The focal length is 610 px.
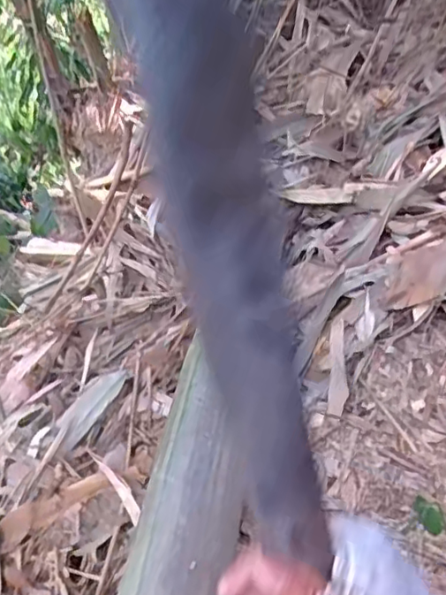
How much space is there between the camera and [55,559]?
0.727 meters

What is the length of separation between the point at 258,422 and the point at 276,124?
4.536ft

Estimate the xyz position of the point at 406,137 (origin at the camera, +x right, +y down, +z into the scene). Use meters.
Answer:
(0.394, -0.343, 1.332)

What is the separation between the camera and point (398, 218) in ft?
3.672

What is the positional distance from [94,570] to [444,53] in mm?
1298

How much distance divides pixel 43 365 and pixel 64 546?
342mm

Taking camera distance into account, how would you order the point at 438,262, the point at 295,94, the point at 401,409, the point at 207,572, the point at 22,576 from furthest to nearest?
the point at 295,94 > the point at 438,262 > the point at 401,409 > the point at 22,576 > the point at 207,572

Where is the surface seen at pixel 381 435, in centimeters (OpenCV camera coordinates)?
(19.8, 17.4, 77.0)

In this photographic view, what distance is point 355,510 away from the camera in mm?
720

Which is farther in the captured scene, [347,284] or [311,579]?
[347,284]

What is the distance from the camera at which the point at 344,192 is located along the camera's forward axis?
3.929ft

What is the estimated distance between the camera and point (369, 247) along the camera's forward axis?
108.4 cm

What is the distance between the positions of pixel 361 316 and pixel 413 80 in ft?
3.016

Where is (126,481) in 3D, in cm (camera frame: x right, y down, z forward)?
(-12.1, 23.1, 75.5)

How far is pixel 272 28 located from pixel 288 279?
106.5cm

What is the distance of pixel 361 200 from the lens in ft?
3.860

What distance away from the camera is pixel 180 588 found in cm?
54.2

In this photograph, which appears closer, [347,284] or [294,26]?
[347,284]

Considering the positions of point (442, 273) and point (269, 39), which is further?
point (269, 39)

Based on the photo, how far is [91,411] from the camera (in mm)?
804

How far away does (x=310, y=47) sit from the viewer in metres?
1.854

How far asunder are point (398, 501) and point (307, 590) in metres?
0.466

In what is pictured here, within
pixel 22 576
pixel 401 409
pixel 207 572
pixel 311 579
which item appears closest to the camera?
pixel 311 579
